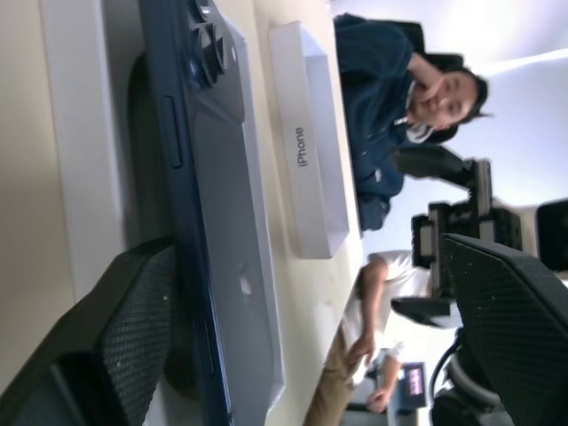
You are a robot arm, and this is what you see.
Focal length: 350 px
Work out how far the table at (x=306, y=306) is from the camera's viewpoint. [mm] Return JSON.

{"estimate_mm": 314}

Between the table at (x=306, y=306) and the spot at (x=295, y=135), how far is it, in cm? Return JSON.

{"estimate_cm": 15.2}

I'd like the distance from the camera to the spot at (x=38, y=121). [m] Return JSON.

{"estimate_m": 0.086}

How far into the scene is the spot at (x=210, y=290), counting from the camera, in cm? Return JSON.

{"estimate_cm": 8.8}

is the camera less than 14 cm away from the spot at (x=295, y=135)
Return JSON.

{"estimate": false}

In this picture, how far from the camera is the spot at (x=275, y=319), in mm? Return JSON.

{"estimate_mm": 212}

